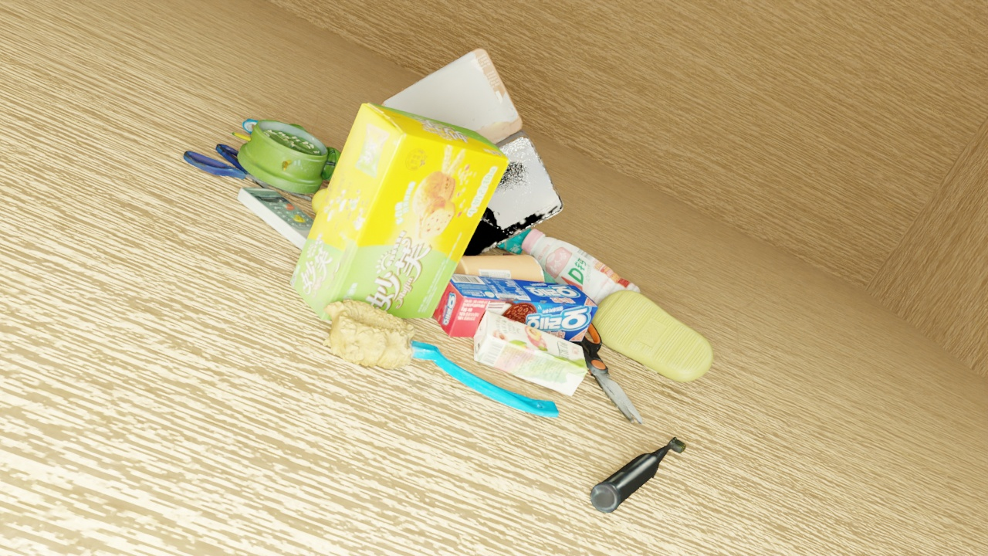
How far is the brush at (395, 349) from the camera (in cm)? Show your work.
Edge pixels: (329, 331), (557, 407)
True size parallel to the image plane: about 23.2 cm
Apparent size = sqrt((557 - 329)^2 + (407 - 331)^2) = 240 px
Focal length: about 710 px
Depth = focal length * true size / apparent size = 710 * 23.2 / 240 = 68.6 cm
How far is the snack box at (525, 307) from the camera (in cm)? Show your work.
Edge pixels: (438, 304), (596, 311)
True size parallel to the image plane: about 19.1 cm
Apparent size = sqrt((596 - 438)^2 + (311 - 304)^2) = 158 px
Depth = focal length * true size / apparent size = 710 * 19.1 / 158 = 85.8 cm
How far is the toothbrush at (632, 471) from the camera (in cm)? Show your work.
Edge pixels: (594, 507), (675, 437)
True size parallel to the image plane: about 10.5 cm
Apparent size = sqrt((675 - 594)^2 + (507 - 437)^2) = 107 px
Depth = focal length * true size / apparent size = 710 * 10.5 / 107 = 69.7 cm
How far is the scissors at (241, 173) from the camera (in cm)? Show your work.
Edge pixels: (185, 160), (311, 194)
True size parallel to the image plane: about 17.4 cm
Apparent size = sqrt((311 - 185)^2 + (194 - 160)^2) = 131 px
Depth = focal length * true size / apparent size = 710 * 17.4 / 131 = 94.3 cm
